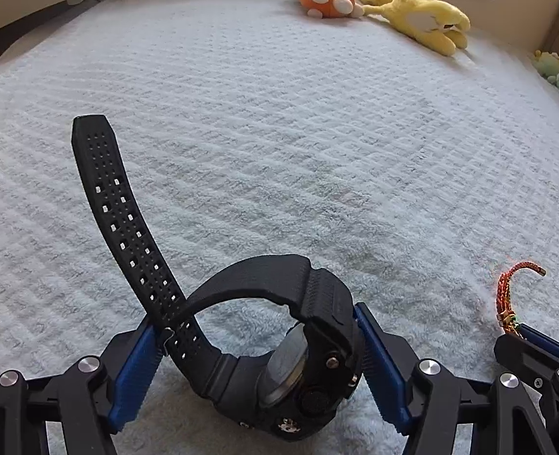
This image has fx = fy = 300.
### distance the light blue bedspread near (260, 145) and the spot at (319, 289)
approximately 143 mm

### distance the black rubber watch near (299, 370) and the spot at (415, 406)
approximately 35 mm

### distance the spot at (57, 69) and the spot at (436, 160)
approximately 455 mm

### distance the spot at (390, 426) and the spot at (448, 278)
approximately 91 mm

